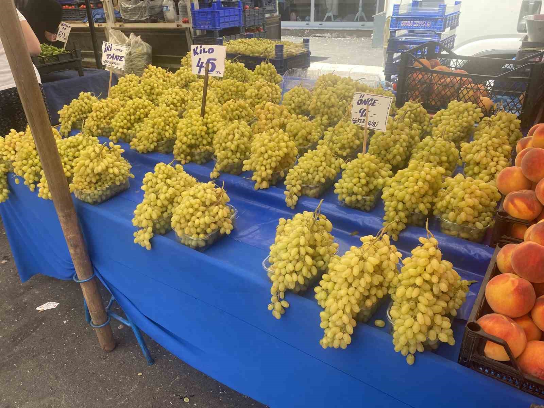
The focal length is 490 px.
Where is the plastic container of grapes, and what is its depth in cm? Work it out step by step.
Pixel: (208, 238)
Opposite edges: (185, 246), (237, 214)
Apparent size = √((237 − 185)² + (246 − 214)²) = 61 px
Physical size ≈ 15.2 cm
Depth = focal length × physical size ÷ apparent size = 490 × 15.2 ÷ 61 = 122.1 cm
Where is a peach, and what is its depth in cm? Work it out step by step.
Pixel: (510, 295)
Opposite edges: (486, 286), (534, 303)
Apparent size = √((534 − 486)² + (303 − 286)²) = 51 px
Physical size ≈ 9.0 cm
Depth = focal length × physical size ÷ apparent size = 490 × 9.0 ÷ 51 = 86.5 cm
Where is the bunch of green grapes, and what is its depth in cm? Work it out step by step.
Pixel: (425, 300)
Opposite edges: (411, 364), (435, 239)
Apparent size = √((435 − 411)² + (364 − 239)²) = 127 px
Physical size ≈ 23.5 cm
Depth = focal length × physical size ÷ apparent size = 490 × 23.5 ÷ 127 = 90.7 cm
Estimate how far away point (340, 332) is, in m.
0.950
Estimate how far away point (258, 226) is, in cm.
132.2
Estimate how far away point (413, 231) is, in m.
1.174
